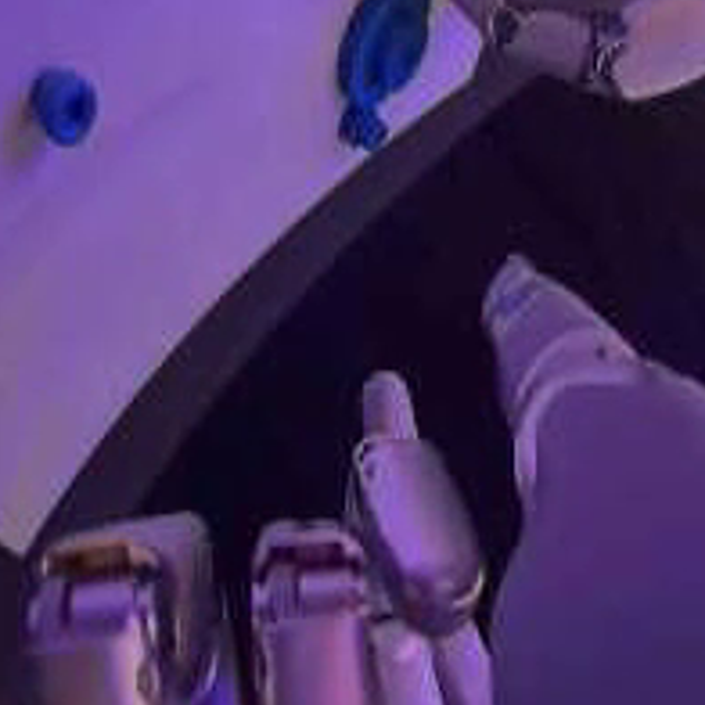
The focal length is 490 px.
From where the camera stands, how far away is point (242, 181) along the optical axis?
0.736 feet

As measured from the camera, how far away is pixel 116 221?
16.9 cm

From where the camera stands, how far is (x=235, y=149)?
0.683 ft

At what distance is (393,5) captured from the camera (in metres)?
0.218

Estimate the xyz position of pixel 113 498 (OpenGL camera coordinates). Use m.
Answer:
(-0.139, -0.058, -0.265)

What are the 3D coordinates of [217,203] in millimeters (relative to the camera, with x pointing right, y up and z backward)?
(-61, 53, -217)

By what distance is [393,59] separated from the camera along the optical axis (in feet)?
0.779

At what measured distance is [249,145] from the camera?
0.214m

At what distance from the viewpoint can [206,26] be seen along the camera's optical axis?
0.155m

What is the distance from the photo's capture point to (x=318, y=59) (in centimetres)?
21.7

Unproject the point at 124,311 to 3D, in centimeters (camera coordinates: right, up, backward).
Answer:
(-9.5, 1.6, -19.8)

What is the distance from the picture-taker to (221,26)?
0.526ft
